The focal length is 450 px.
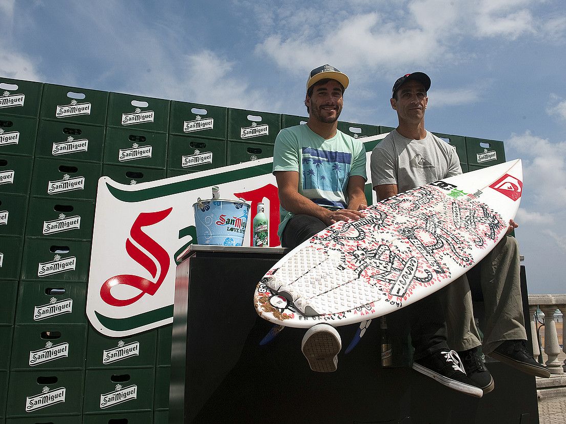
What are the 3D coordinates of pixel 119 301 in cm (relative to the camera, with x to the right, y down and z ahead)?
(-114, 62, 314)

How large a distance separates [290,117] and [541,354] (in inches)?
132

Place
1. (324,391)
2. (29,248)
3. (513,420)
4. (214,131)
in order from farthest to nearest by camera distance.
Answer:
(214,131), (29,248), (513,420), (324,391)

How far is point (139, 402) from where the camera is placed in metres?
3.05

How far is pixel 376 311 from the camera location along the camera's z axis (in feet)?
4.95

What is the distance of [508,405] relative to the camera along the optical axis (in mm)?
1974

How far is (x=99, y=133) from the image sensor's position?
10.8 feet

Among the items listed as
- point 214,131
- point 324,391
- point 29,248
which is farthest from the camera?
point 214,131

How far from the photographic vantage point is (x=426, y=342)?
66.7 inches

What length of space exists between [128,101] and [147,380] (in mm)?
2022

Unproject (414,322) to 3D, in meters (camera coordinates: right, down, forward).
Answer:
(0.51, 0.43, 1.78)

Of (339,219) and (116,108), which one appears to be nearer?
(339,219)

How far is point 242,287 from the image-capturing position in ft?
5.48

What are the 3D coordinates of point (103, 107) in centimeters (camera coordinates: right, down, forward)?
(-133, -77, 333)

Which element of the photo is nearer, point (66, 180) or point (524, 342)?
point (524, 342)

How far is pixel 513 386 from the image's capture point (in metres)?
2.00

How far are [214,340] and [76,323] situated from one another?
1.84 meters

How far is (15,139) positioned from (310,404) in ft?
8.82

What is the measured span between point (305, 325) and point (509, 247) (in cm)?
98

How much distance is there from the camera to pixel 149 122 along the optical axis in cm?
342

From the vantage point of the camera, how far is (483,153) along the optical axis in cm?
447

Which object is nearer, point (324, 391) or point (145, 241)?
point (324, 391)

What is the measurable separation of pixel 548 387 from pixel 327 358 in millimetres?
3948
